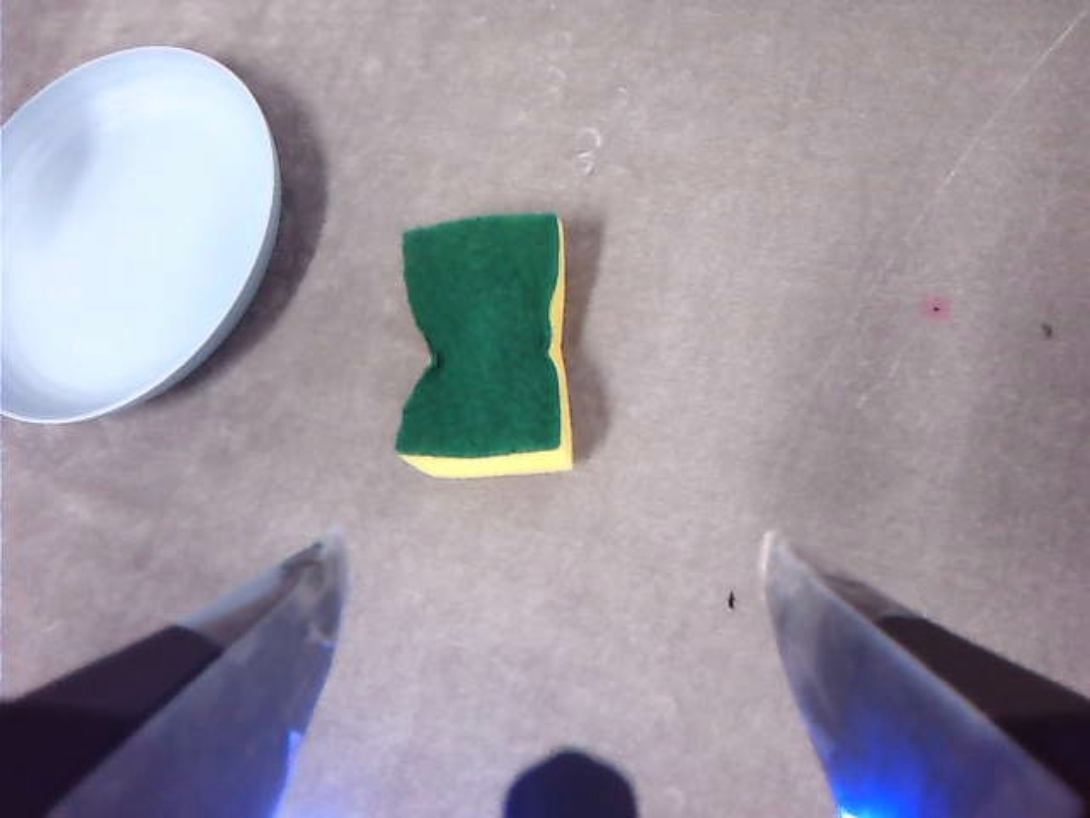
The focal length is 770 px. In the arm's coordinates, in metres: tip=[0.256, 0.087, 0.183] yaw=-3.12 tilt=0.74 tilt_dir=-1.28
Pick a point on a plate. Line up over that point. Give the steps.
Plate: at (142, 183)
Spot straight below the gripper: (668, 642)
Offset right in the image ~ -0.261 m
Offset up in the image ~ 0.228 m
Image right, in the arm's axes = (cos(yaw), sin(yaw)) = (cos(-3.12), sin(-3.12)) = (-1.000, -0.022)
Image up, in the arm's axes = (-sin(yaw), cos(yaw)) = (0.022, -1.000)
Move = offset right * image right + offset up * image up = -0.261 * (-1.000, -0.022) + 0.228 * (0.022, -1.000) = (0.266, -0.222) m
New position = tip + move = (0.256, 0.087) + (0.266, -0.222) = (0.522, -0.135) m
Distance to move = sqrt(0.266**2 + (-0.222)**2) = 0.346 m
Lined up before moving (within 0.02 m)? 0.346 >= 0.02, so no
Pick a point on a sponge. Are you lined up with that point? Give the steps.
Sponge: at (486, 413)
Spot straight below the gripper: (668, 642)
Offset right in the image ~ -0.062 m
Offset up in the image ~ 0.081 m
Image right, in the arm's axes = (cos(yaw), sin(yaw)) = (cos(-3.12), sin(-3.12)) = (-1.000, -0.022)
Image up, in the arm's axes = (-sin(yaw), cos(yaw)) = (0.022, -1.000)
Move = offset right * image right + offset up * image up = -0.062 * (-1.000, -0.022) + 0.081 * (0.022, -1.000) = (0.064, -0.080) m
New position = tip + move = (0.256, 0.087) + (0.064, -0.080) = (0.320, 0.007) m
Distance to move = sqrt(0.064**2 + (-0.080)**2) = 0.102 m
Lined up (within 0.02 m)? 0.102 >= 0.02, so no
